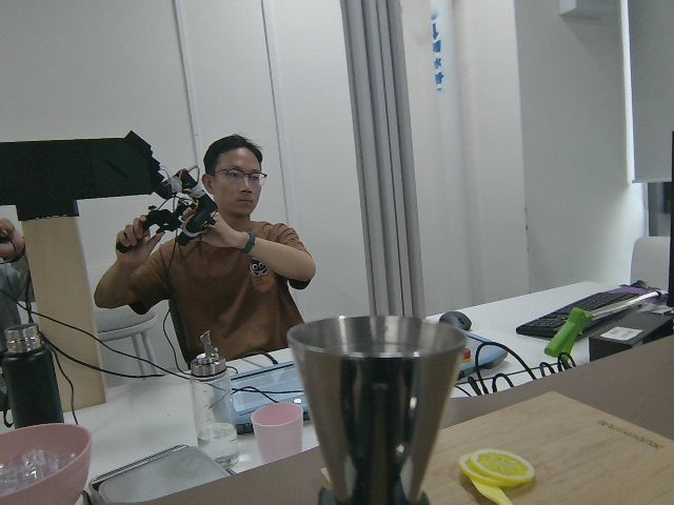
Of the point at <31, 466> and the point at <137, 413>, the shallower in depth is the point at <31, 466>.
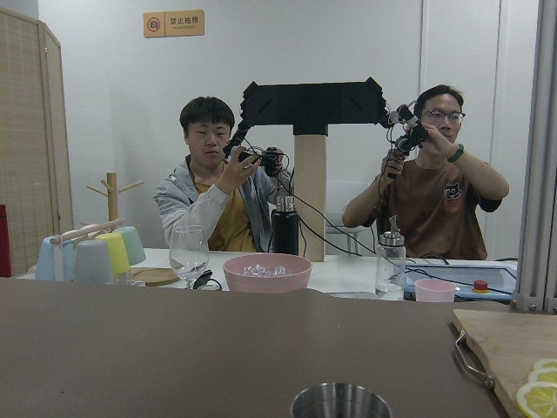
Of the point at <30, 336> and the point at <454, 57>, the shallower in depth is the point at <30, 336>.
